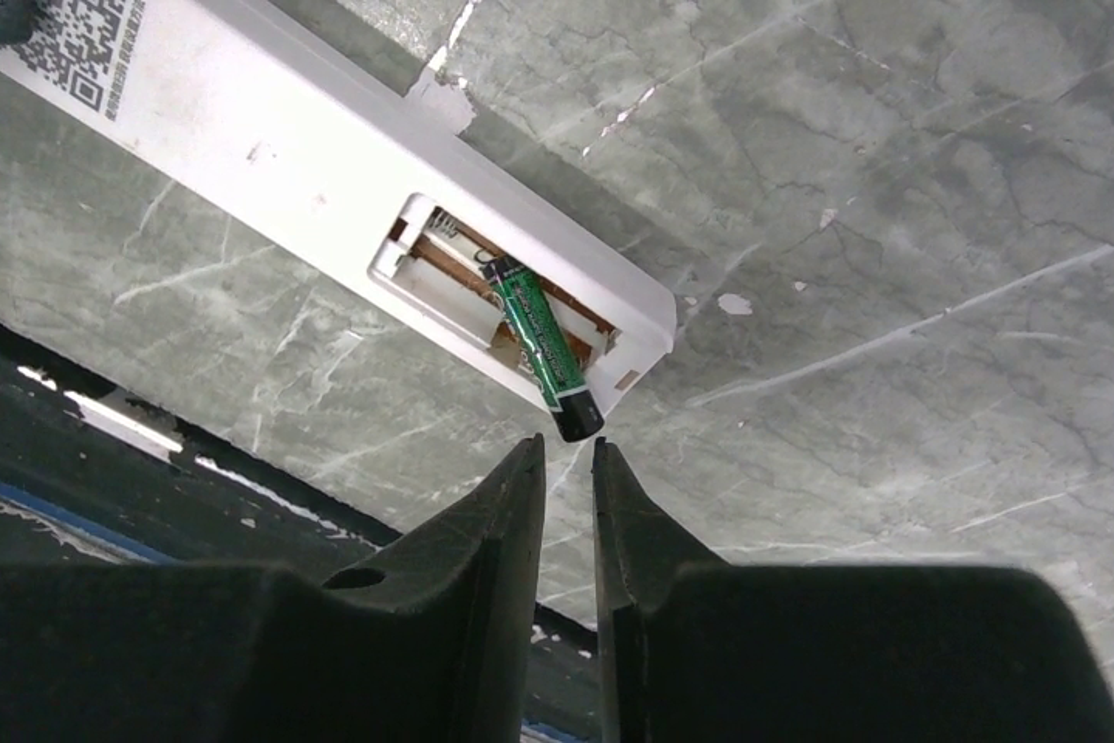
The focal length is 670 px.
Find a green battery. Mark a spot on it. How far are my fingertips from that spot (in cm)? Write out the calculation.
Where the fingertips would meet: at (566, 453), depth ~ 14.9 cm
Green battery: at (514, 282), depth ~ 13.7 cm
Forward = object depth - fingertip depth = 13.7 - 14.9 = -1.2 cm
Right of the fingertips ~ -1.0 cm
Down from the fingertips ~ -3.6 cm
Straight-line distance = sqrt(forward**2 + right**2 + down**2) = sqrt((-1.2)**2 + (-1.0)**2 + (-3.6)**2) = 3.9 cm
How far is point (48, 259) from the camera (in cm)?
17.0
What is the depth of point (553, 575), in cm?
23.1
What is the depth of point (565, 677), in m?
0.269
